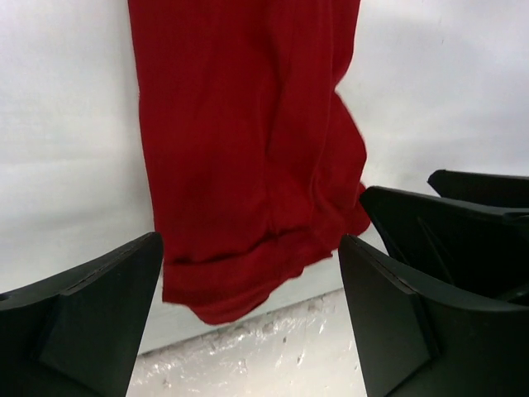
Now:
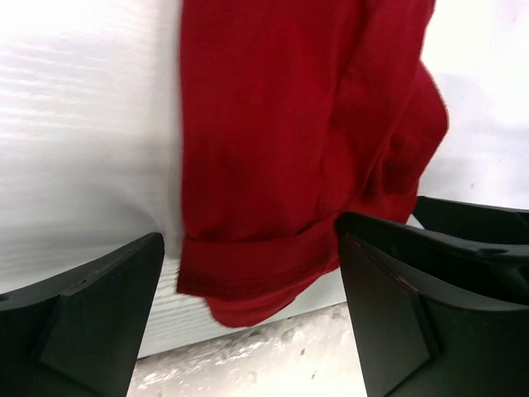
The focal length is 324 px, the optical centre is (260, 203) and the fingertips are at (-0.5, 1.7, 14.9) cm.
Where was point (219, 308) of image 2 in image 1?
[202, 311]
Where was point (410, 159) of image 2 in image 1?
[341, 183]
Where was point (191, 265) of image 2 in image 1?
[172, 282]
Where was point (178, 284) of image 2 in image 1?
[164, 296]
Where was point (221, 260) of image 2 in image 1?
[195, 276]
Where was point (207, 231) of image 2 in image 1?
[180, 258]
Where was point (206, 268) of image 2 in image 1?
[184, 283]
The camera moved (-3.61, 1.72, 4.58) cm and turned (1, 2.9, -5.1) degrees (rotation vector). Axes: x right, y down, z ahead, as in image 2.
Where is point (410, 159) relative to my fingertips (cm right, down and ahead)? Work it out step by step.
In image 1: (341, 183)
Lens distortion: small
With the camera's turn undone = (341, 183) rotated by (-1, -2.9, 5.1) degrees = (325, 195)
Parallax in x = 325 - 410 = -85 px
Pixels from centre = 325 - 260 = 65 px
Depth = (focal length * move right - pixels from centre * move ahead) / parallax = (324 * (-3.61) - 65 * 4.58) / (-85) = (-1169.64 - 297.7) / (-85) = -1467.34 / (-85) = 17.3 cm
Right of the camera = (x - centre x) * depth / focal length = (410 - 260) * 17.3 / 324 = 8.0 cm
Down from the camera = (y - centre y) * depth / focal length = (159 - 203) * 17.3 / 324 = -2.3 cm
From the fingertips = (right, down, depth) - fingertips = (8.0, -2.3, 17.3) - (-0.5, 1.7, 14.9) = (8.5, -4.0, 2.4) cm
If I closed now, would that point be between the fingertips? no
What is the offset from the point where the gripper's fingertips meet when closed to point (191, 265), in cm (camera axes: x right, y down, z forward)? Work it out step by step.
In image 1: (172, 282)
Lens distortion: small
With the camera's turn undone = (172, 282) rotated by (-1, -2.9, 5.1) degrees = (147, 280)
Parallax in x = 147 - 191 = -44 px
Pixels from centre = 147 - 260 = -113 px
Depth = (focal length * move right - pixels from centre * move ahead) / parallax = (324 * (-3.61) - (-113) * 4.58) / (-44) = (-1169.64 - (-517.54)) / (-44) = -652.1 / (-44) = 14.8 cm
Right of the camera = (x - centre x) * depth / focal length = (191 - 260) * 14.8 / 324 = -3.2 cm
Down from the camera = (y - centre y) * depth / focal length = (265 - 203) * 14.8 / 324 = 2.8 cm
From the fingertips = (right, down, depth) - fingertips = (-3.2, 2.8, 14.8) - (-0.5, 1.7, 14.9) = (-2.7, 1.1, -0.1) cm
If I closed now, would that point be between the fingertips? maybe
